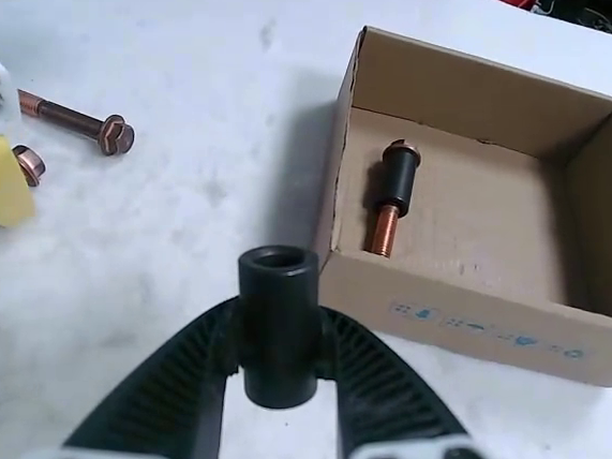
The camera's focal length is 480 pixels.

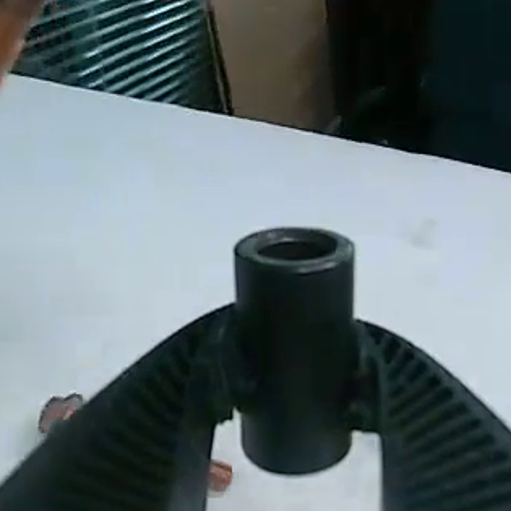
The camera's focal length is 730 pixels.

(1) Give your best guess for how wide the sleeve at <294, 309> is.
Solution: 2 cm
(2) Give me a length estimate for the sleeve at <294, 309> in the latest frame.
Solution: 4 cm
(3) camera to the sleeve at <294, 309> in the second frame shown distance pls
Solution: 12 cm
